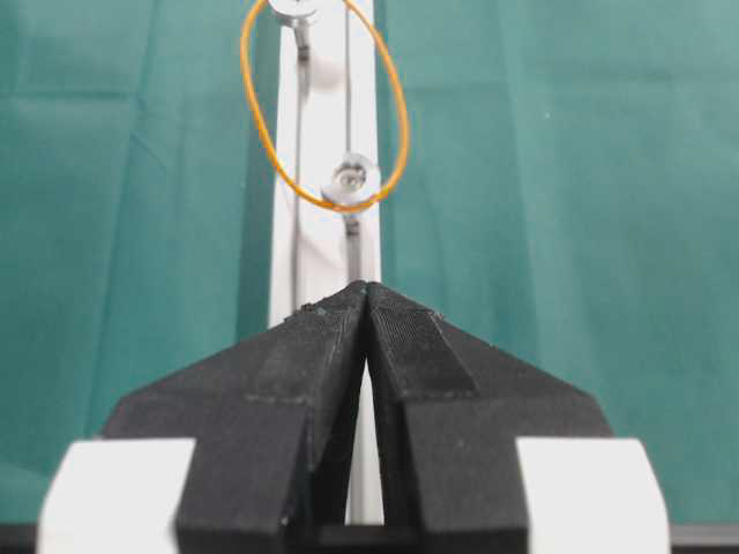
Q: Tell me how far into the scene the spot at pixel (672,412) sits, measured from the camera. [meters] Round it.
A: It's roughly 0.39 meters from the lens.
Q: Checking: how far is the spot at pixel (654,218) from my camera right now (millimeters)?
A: Maybe 450 millimeters.
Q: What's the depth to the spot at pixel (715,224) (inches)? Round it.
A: I'd estimate 18 inches.
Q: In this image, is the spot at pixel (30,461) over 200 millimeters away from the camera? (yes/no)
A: Yes
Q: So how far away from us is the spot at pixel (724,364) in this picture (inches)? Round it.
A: Looks like 16 inches.
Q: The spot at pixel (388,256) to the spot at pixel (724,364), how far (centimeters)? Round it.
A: The distance is about 20 centimeters.
